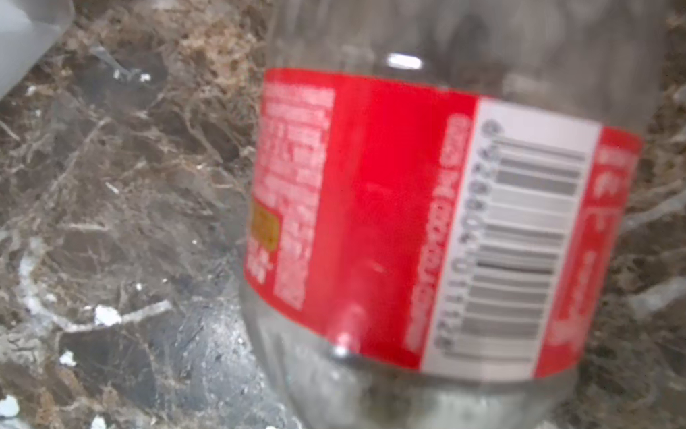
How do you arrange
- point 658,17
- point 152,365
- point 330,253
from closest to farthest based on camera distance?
point 330,253 < point 658,17 < point 152,365

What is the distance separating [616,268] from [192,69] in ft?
0.38

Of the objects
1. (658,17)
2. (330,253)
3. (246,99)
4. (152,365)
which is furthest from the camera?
(152,365)

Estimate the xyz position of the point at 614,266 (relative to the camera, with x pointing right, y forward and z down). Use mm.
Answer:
(64, 104, 12)

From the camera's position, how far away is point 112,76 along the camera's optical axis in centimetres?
13.1

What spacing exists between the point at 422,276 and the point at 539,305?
0.02 meters

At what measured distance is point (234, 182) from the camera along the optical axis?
0.13 m

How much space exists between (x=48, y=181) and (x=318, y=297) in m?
0.12

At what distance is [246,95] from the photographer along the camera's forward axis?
0.400ft

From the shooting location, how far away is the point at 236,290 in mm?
131

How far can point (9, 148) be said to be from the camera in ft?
0.47

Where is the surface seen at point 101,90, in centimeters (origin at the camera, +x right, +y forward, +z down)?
(-7.0, 13.3, -3.4)

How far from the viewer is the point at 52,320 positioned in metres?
0.15

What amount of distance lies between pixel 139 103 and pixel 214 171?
0.03 metres

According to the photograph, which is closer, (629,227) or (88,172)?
(629,227)

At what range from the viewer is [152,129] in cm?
13.0

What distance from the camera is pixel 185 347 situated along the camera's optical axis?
13.8cm

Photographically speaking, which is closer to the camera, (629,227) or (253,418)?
(629,227)

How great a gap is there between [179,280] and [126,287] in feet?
0.06

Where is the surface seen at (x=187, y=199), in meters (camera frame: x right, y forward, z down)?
(-0.044, 0.131, -0.004)

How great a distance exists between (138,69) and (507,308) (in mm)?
116

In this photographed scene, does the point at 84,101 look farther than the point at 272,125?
Yes

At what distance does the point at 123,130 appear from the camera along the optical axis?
0.436ft
